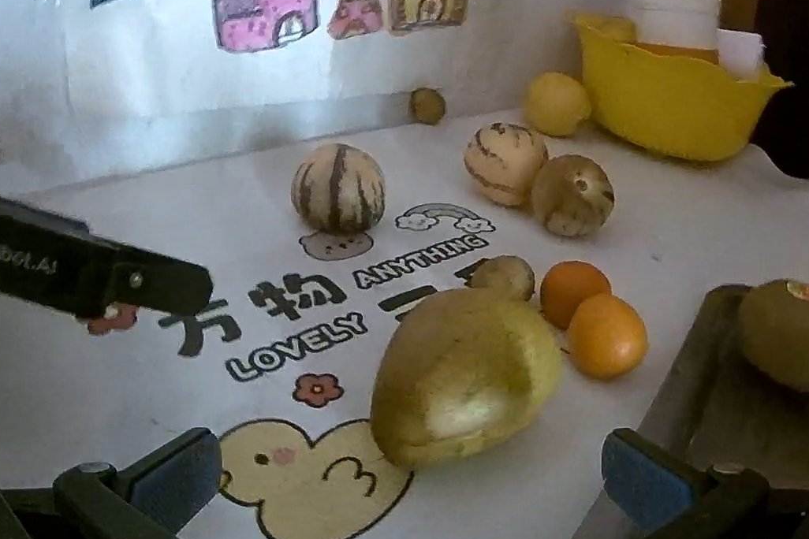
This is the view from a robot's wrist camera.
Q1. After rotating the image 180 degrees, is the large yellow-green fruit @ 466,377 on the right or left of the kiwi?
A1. Right

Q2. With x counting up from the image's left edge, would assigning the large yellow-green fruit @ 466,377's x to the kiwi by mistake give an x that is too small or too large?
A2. Too small

